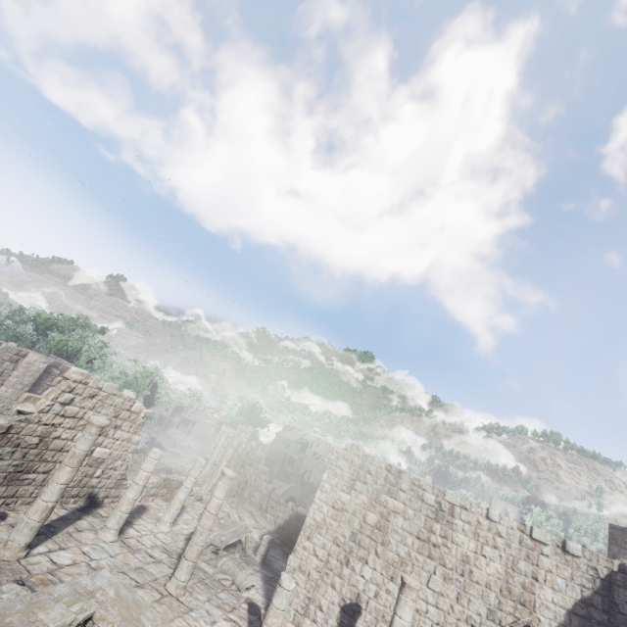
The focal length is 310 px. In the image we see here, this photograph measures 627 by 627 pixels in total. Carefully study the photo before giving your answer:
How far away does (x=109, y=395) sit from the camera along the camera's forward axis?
43.6 feet

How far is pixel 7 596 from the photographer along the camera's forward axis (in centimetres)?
768

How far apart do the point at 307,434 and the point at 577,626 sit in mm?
68004

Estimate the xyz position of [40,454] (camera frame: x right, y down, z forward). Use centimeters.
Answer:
(-992, 511, 1140)

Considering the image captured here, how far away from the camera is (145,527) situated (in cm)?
1428

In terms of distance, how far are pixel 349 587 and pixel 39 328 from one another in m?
46.4

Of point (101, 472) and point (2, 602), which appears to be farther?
point (101, 472)

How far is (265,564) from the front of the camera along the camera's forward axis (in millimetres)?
16406

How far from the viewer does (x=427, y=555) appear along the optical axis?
11719 mm

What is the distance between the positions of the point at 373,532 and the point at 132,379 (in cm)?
2867

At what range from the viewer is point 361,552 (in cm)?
1216

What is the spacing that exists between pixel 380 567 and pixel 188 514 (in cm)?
1194

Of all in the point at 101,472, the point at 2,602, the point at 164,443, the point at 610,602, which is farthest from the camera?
the point at 164,443

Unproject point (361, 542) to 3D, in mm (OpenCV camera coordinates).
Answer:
(1905, 8984, 12312)

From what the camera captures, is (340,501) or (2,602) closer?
(2,602)

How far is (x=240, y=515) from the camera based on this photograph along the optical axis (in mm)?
20734

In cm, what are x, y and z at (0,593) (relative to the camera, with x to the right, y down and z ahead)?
(-765, 684, 766)

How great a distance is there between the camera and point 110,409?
13.5 meters

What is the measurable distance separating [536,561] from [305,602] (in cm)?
839

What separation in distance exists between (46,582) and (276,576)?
1056cm

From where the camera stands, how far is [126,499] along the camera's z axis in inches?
482

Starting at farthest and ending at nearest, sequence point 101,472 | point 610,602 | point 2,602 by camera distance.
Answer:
point 101,472 > point 610,602 > point 2,602
